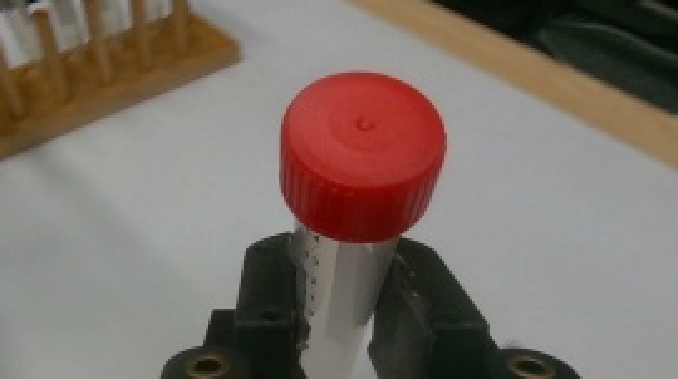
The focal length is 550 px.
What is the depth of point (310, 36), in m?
0.439
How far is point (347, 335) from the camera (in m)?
0.094
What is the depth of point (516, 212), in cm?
32.2
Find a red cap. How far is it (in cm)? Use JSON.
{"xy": [362, 134], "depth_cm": 5.4}
